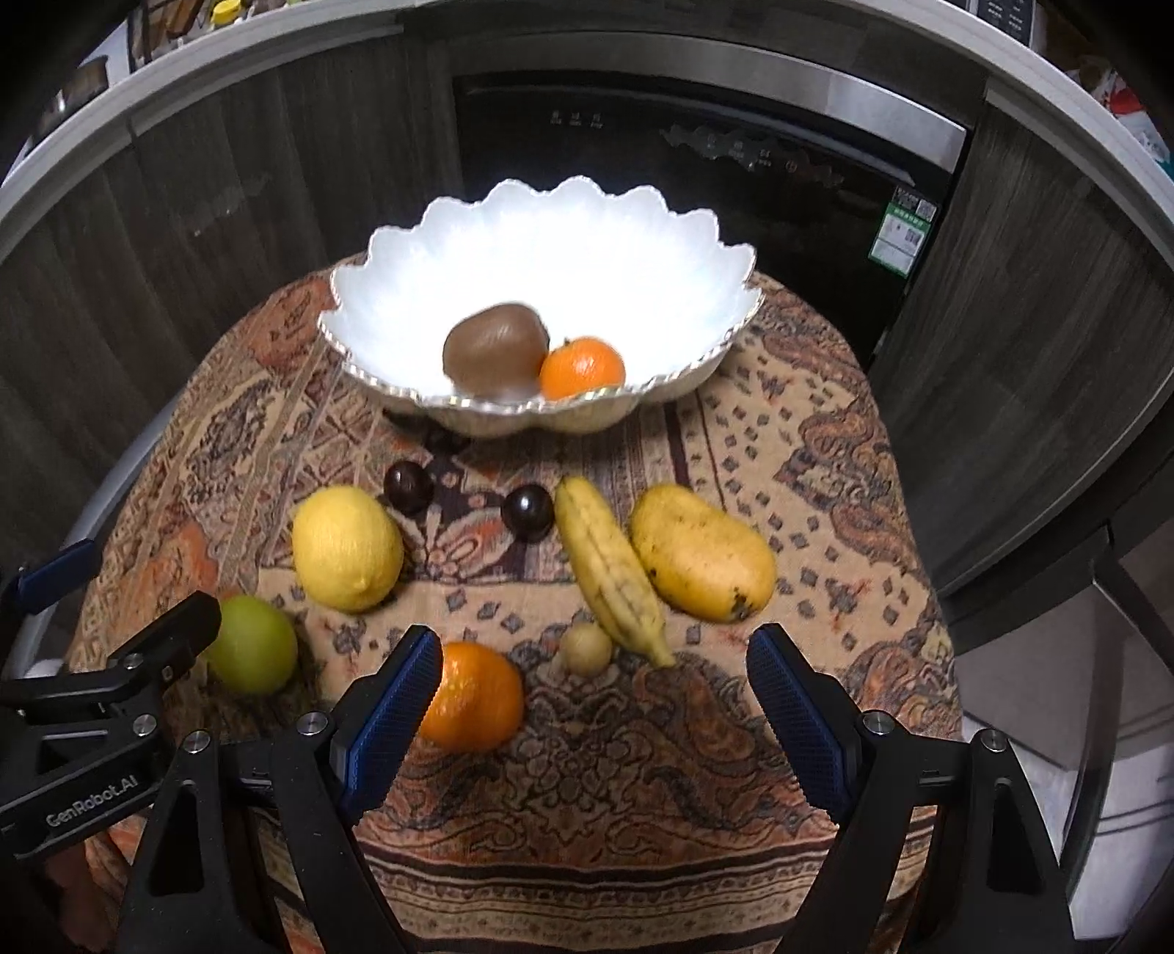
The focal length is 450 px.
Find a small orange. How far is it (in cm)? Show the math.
Position in the image: (582, 368)
Endpoints: (538, 377), (621, 357)
Size in the image = √((621 - 538)² + (377 - 357)²) = 85 px
Real size ≈ 4.6 cm
Distance = focal length × real size / size in the image = 450 × 4.6 / 85 = 24.4 cm
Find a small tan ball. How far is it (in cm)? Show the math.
Position in the image: (585, 648)
Endpoints: (566, 631), (605, 671)
Size in the image = √((605 - 566)² + (671 - 631)²) = 56 px
Real size ≈ 2.4 cm
Distance = focal length × real size / size in the image = 450 × 2.4 / 56 = 19.3 cm
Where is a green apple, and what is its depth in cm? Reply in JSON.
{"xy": [252, 644], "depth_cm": 15.1}
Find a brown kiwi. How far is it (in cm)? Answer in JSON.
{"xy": [497, 346], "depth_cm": 23.0}
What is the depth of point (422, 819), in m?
0.15
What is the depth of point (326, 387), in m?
0.28
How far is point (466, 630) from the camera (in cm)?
20.1
